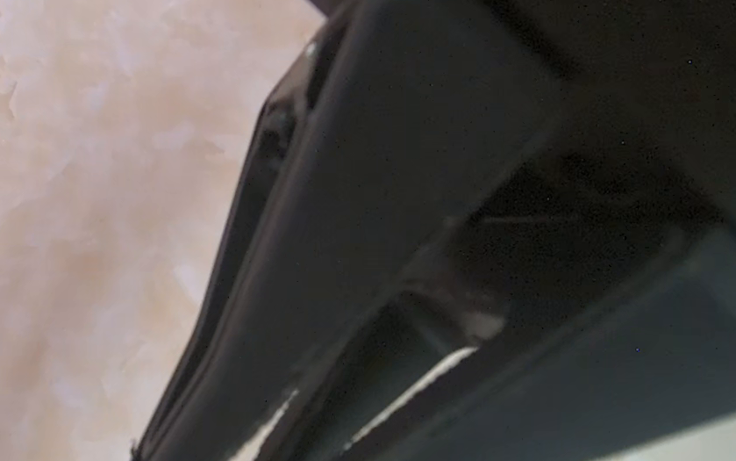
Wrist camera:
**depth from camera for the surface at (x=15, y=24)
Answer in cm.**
35.3 centimeters or so.

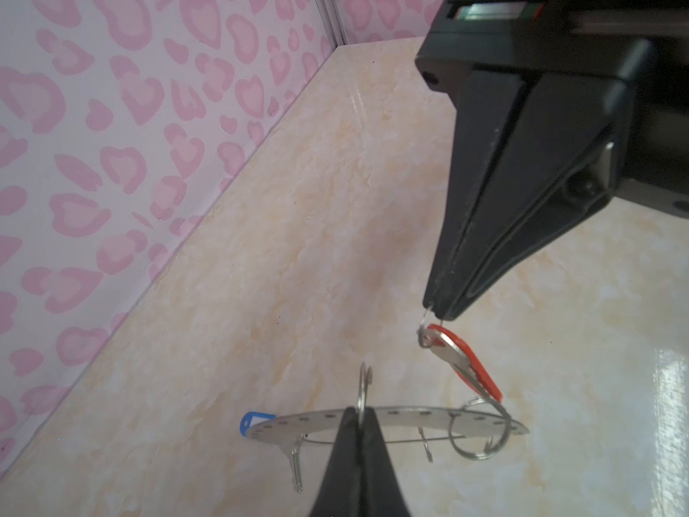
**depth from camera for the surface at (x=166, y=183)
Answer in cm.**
50.4 centimeters or so.

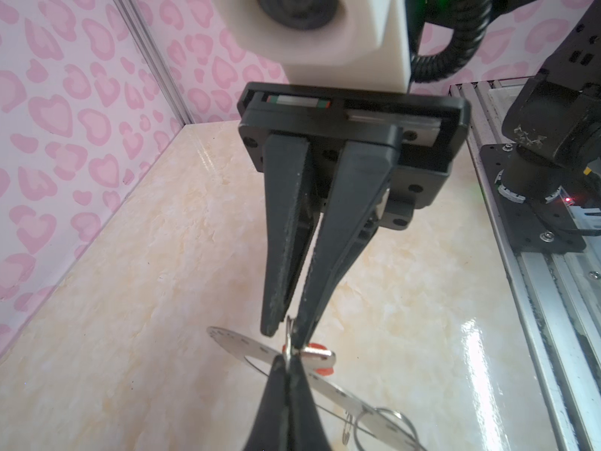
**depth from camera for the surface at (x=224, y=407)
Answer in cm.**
28.3 centimeters or so.

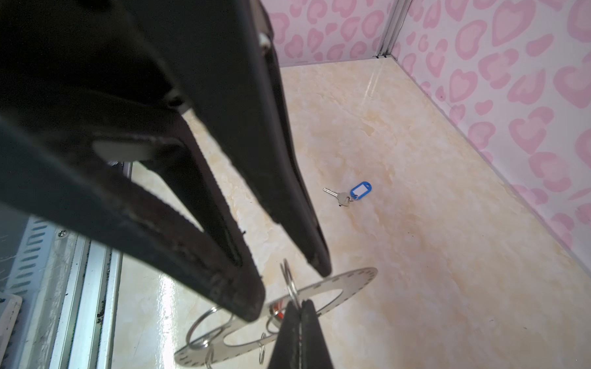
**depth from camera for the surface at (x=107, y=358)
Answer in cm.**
26.0 centimeters or so.

